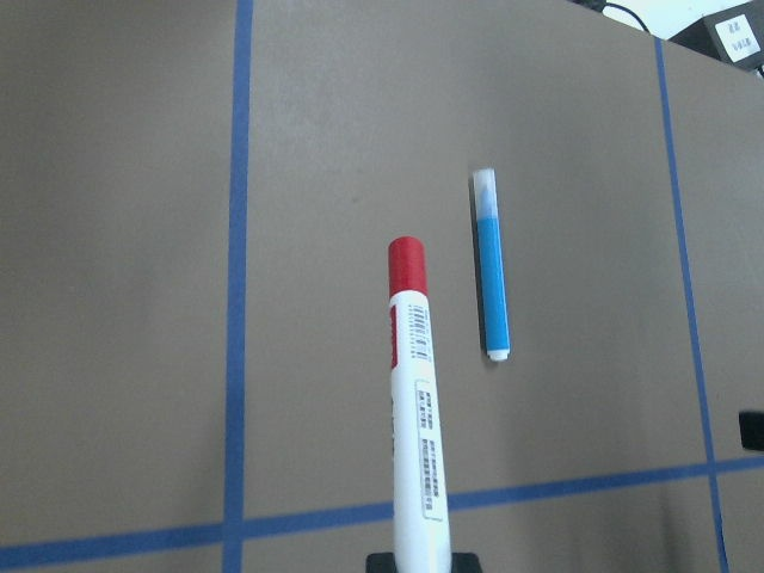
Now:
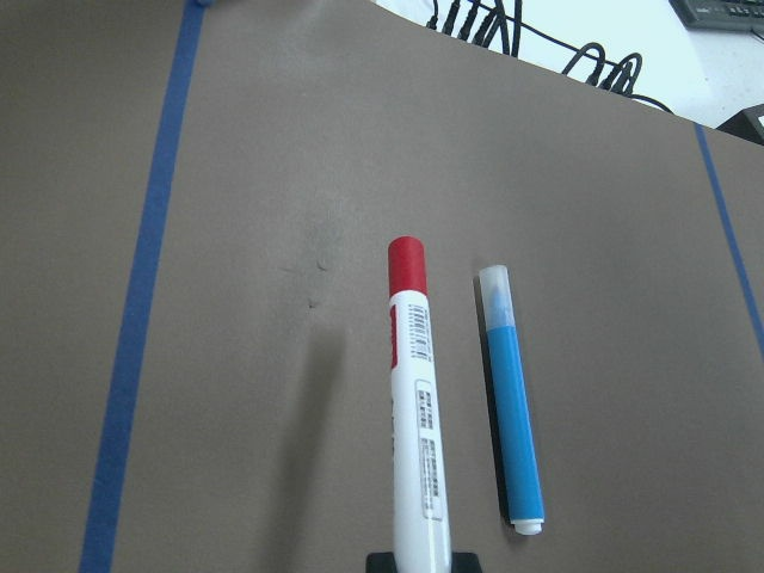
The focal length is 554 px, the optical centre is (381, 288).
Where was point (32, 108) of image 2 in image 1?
[160, 31]
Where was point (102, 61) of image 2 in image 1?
out of view
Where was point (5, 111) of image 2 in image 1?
[143, 35]
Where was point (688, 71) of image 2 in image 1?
out of view
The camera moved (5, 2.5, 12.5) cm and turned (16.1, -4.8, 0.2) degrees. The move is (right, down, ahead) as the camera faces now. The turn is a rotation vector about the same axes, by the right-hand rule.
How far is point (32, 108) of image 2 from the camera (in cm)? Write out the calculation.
In image 1: (160, 31)
Lens distortion: small
Corrected for the turn = (160, 31) rotated by (-16.1, 4.8, -0.2) degrees = (227, 207)
Disparity in x = 227 − 32 = 195 px
Pixels from centre = 227 − 381 = -154 px
Depth = (focal length × move right − pixels from centre × move ahead) / disparity = (554 × 5 − (-154) × 12.5) / 195 = (2770 − (-1925)) / 195 = 4695 / 195 = 24.1 cm
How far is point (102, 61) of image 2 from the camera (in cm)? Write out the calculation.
In image 1: out of view, so can't triangulate
Estimated depth ≈ 26.0 cm
